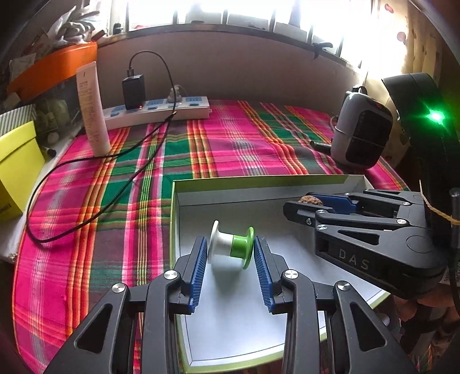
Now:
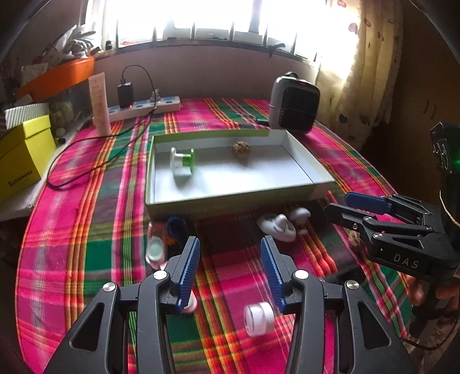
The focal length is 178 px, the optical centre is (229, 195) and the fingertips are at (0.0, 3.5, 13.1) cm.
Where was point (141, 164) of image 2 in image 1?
[154, 228]
